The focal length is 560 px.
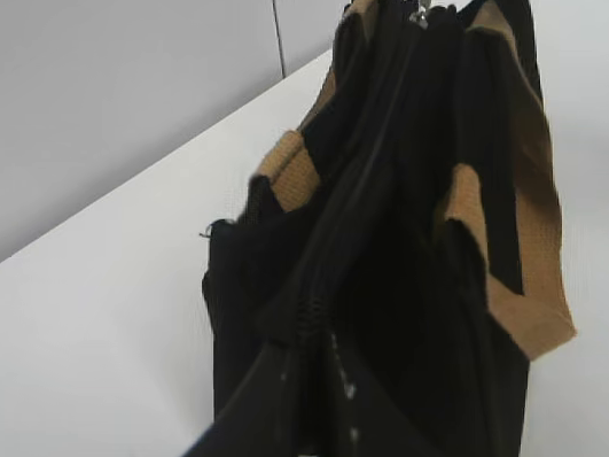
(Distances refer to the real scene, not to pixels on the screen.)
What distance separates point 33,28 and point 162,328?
0.676ft

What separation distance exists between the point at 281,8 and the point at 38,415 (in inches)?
14.64

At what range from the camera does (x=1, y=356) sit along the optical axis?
0.358m

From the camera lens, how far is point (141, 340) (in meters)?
0.356

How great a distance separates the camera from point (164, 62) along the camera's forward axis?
0.437 meters

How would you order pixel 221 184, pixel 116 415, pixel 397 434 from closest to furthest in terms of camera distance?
pixel 397 434
pixel 116 415
pixel 221 184

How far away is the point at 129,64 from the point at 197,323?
199 mm

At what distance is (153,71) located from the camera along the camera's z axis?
0.434 metres

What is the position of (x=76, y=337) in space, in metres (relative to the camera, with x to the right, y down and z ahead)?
(-0.146, 0.069, 0.362)

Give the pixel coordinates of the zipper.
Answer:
(327, 265)

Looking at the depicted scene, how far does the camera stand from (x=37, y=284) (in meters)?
0.392

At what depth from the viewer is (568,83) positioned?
1.614 ft

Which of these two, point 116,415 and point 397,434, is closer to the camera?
point 397,434

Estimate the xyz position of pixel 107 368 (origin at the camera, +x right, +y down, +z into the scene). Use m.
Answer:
(-0.120, 0.085, 0.346)

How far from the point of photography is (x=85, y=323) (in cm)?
36.8

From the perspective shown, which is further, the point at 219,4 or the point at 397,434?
the point at 219,4

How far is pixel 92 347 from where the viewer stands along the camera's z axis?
35.6 cm

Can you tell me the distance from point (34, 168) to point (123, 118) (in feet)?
0.244
